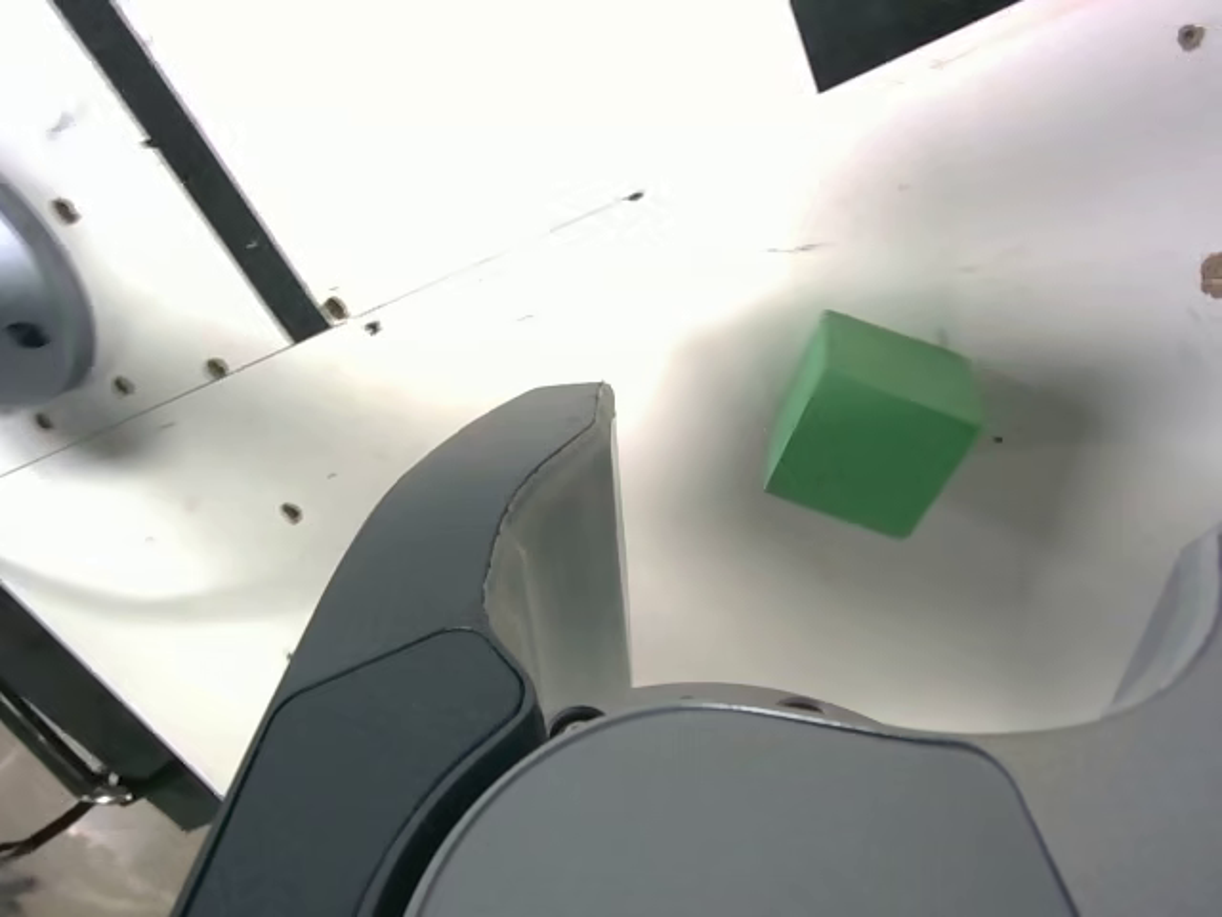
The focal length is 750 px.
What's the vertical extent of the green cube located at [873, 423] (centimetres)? It's 4.0 centimetres tall.
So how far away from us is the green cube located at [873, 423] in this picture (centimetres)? About 17.9 centimetres from the camera.
